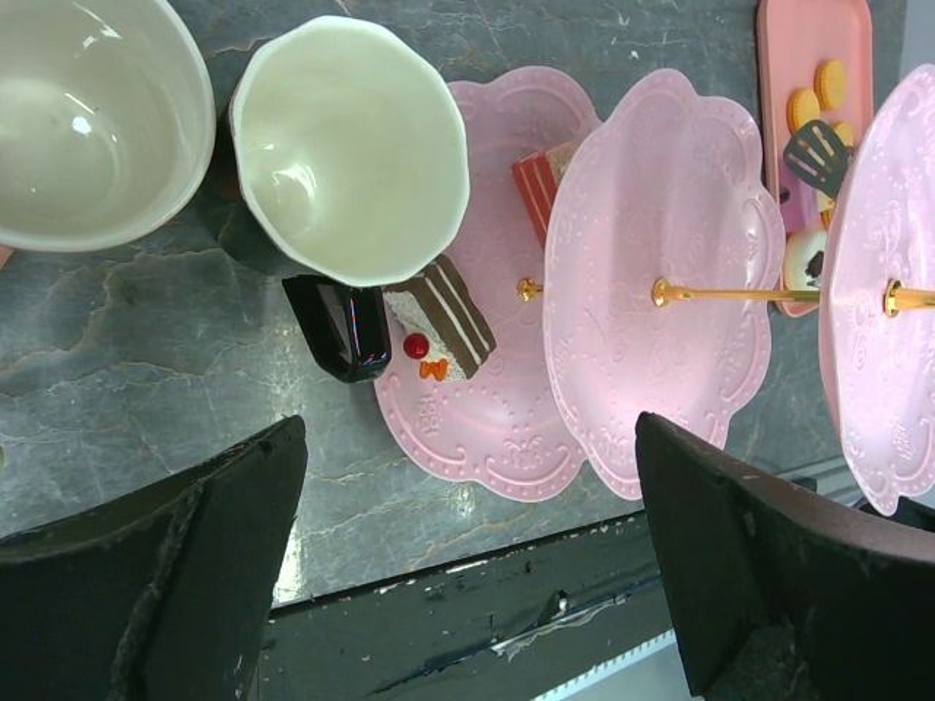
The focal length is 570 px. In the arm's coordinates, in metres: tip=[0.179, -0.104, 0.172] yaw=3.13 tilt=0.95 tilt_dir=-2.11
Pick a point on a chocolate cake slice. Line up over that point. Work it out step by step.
Chocolate cake slice: at (433, 305)
Where the gripper would land: (334, 385)
Gap right in the picture ≈ 0.075 m
Gap up in the picture ≈ 0.031 m
Picture right, in the arm's axes = (cos(yaw), sin(yaw)) = (cos(3.13), sin(3.13)) = (-1.000, 0.012)
Picture up, in the arm's axes = (-sin(yaw), cos(yaw)) = (-0.012, -1.000)
Move = gap right * picture right + gap up * picture up = 0.075 * (-1.000, 0.012) + 0.031 * (-0.012, -1.000) = (-0.075, -0.030) m
New position = tip + move = (0.179, -0.104) + (-0.075, -0.030) = (0.104, -0.134) m
Distance to move = sqrt((-0.075)^2 + (-0.030)^2) = 0.081 m
Lined up before moving (within 0.02 m)? 0.081 >= 0.02, so no
